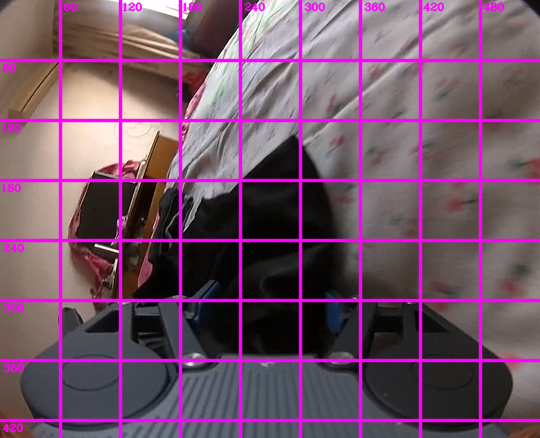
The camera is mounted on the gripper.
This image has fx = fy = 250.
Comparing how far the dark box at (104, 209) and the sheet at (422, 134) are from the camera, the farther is the dark box.
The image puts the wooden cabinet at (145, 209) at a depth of 159cm.
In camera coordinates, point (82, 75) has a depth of 170cm.
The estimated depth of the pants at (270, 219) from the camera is 16cm.
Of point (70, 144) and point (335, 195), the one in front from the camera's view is point (335, 195).
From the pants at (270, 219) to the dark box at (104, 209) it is 195cm.
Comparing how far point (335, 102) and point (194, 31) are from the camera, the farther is point (194, 31).
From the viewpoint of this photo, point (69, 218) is 152cm away.
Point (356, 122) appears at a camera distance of 17cm.
